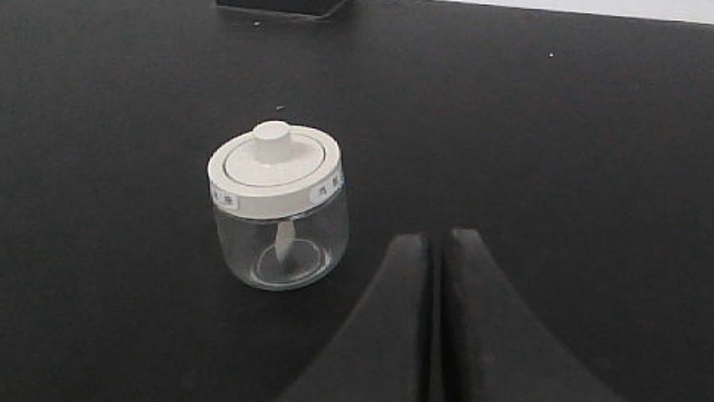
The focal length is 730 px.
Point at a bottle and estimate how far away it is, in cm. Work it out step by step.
Position in the image: (277, 179)
Opposite edges: (267, 121), (292, 288)
Apparent size = √((292 - 267)² + (288 - 121)²) = 169 px
Physical size ≈ 10.5 cm
Distance from the camera = focal length · physical size / apparent size = 730 · 10.5 / 169 = 45.4 cm
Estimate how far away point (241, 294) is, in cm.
46.8
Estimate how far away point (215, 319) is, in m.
0.449
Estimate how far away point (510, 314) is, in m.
0.089
